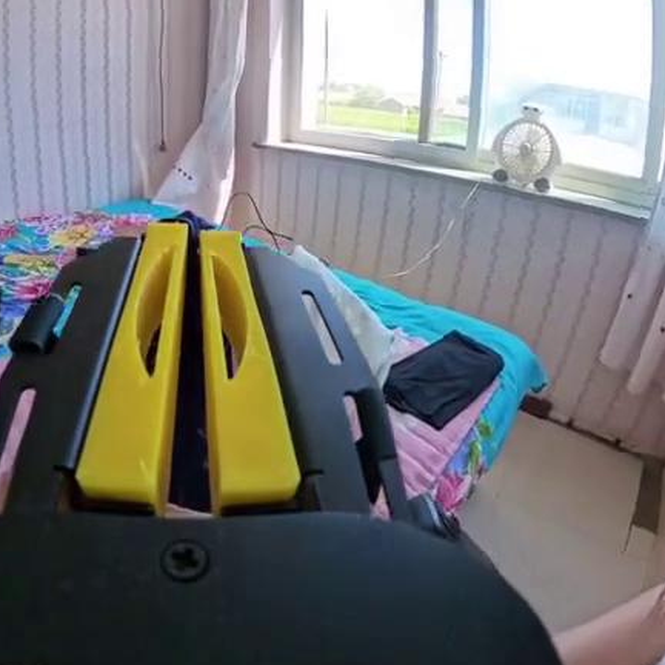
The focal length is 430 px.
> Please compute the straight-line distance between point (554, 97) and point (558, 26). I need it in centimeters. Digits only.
31.2
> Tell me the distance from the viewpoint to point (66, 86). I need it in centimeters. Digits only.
166.9
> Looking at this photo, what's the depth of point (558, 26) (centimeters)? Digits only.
149.1
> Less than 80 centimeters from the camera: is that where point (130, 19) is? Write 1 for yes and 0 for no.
0
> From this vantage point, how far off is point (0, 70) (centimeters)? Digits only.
135.2
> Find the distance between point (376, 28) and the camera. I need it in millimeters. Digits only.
1950
